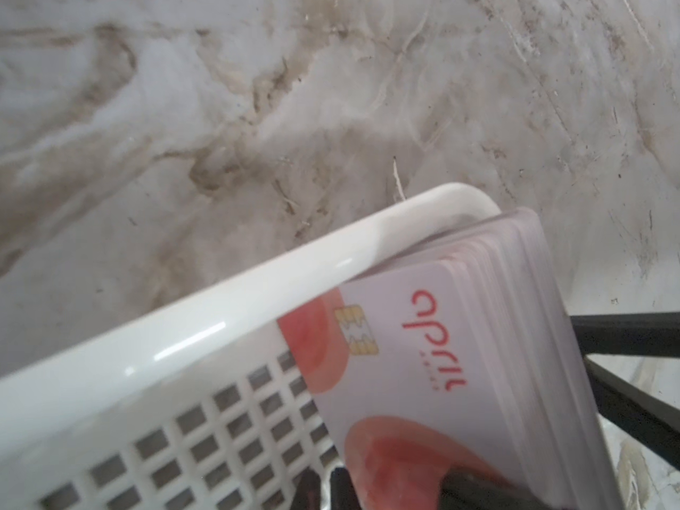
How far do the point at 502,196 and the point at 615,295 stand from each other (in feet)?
0.344

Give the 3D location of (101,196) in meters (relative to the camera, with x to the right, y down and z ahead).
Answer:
(-0.056, -0.012, 0.083)

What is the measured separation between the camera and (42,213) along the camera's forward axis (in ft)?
0.251

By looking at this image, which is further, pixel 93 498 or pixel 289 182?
pixel 289 182

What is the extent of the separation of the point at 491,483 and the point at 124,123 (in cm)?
10.9

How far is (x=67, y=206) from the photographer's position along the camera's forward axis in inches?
3.11

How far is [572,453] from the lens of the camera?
7.0cm

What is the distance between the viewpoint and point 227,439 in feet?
0.285

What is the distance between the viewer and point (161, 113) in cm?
9.2

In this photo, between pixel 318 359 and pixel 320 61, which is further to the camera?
pixel 320 61

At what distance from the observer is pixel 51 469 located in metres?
0.068

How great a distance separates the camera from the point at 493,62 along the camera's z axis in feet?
0.553

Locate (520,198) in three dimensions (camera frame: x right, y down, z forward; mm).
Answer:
(81, -23, 169)

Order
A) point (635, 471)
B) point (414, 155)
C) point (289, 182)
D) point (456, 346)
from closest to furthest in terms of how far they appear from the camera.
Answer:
point (456, 346) → point (289, 182) → point (414, 155) → point (635, 471)

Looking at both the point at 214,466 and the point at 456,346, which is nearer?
the point at 456,346

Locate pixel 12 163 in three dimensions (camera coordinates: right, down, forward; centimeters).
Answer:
(-7.0, -1.8, 7.5)

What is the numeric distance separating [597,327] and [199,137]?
0.118 metres

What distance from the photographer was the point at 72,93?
83 mm

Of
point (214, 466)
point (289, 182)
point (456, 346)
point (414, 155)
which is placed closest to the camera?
point (456, 346)

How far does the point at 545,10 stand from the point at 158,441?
241 mm

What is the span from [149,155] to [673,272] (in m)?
0.318

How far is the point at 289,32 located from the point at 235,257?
0.067 meters

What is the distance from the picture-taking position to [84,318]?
77 millimetres
